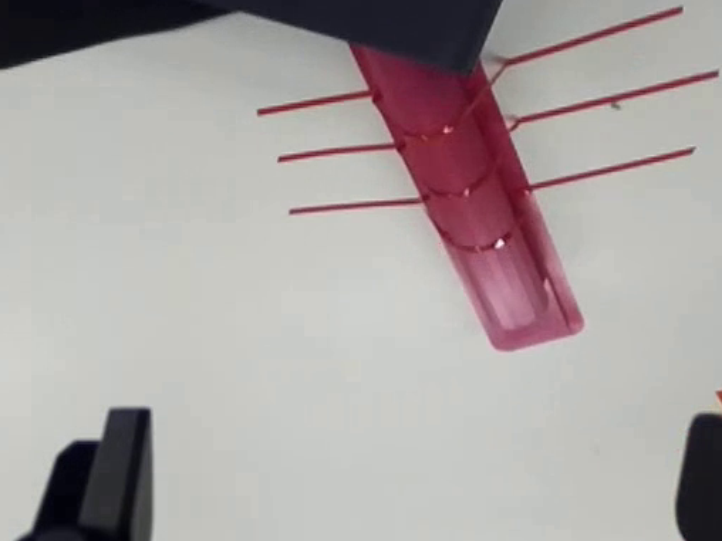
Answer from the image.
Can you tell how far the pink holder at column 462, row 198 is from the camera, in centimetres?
Estimated at 41 cm.
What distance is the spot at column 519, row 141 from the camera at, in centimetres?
Maybe 42 cm.
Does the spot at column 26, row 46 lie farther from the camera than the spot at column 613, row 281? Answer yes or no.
No.
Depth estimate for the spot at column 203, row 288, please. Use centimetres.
About 48 cm from the camera.
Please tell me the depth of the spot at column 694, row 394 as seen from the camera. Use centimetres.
The depth is 51 cm.
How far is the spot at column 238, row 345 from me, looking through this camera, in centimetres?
51 cm.
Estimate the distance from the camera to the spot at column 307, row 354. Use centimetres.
Maybe 51 cm.
